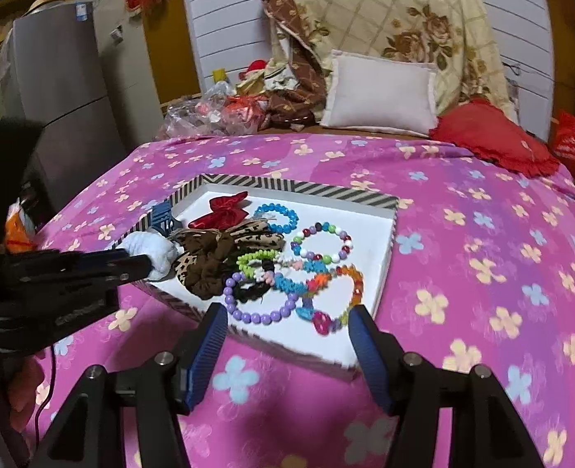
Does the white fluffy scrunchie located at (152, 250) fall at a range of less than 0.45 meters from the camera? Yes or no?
Yes.
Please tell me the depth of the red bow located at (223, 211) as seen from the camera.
0.345 meters.
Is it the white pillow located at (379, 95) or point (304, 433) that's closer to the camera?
Point (304, 433).
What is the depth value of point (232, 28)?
0.900 meters.
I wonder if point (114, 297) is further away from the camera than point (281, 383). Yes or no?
No.
